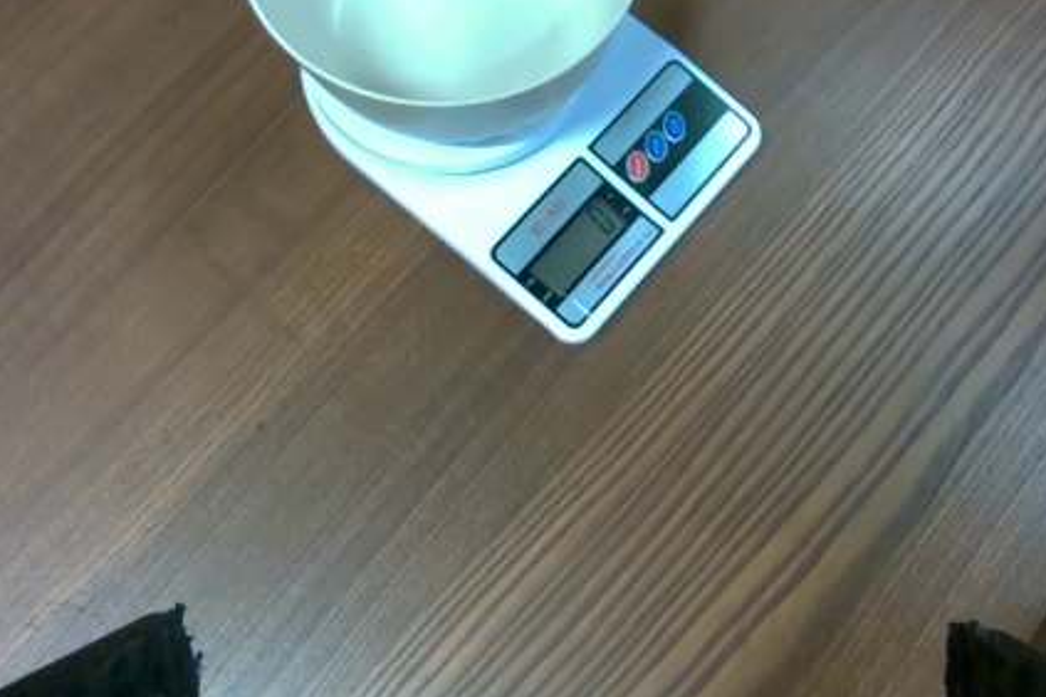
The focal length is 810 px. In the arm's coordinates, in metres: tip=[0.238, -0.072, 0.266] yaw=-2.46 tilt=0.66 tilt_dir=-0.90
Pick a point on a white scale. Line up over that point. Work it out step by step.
White scale: pixel (565, 206)
Where the gripper would land: (572, 574)
Gap right in the picture ≈ -0.007 m
Gap up in the picture ≈ 0.172 m
Picture right, in the arm's axes = (cos(yaw), sin(yaw)) = (cos(-2.46), sin(-2.46)) = (-0.777, -0.630)
Picture up, in the arm's axes = (-sin(yaw), cos(yaw)) = (0.630, -0.777)
Move = gap right · picture right + gap up · picture up = -0.007 · (-0.777, -0.630) + 0.172 · (0.630, -0.777) = (0.114, -0.129) m
Goal = tip + move = (0.238, -0.072) + (0.114, -0.129) = (0.352, -0.201) m
Length of the move = √(0.114² + (-0.129)²) = 0.172 m
Already lined up (within 0.02 m)? 0.172 ≥ 0.02, so no
